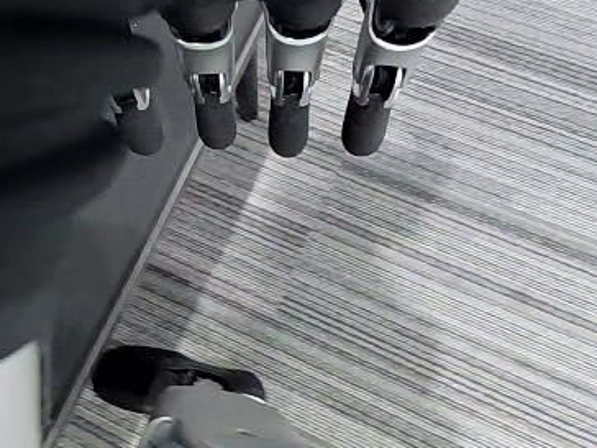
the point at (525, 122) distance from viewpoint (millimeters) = 634
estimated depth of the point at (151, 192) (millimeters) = 296
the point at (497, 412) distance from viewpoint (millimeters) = 550
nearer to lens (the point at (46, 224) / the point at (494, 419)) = point at (46, 224)
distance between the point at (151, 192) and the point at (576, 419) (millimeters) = 489
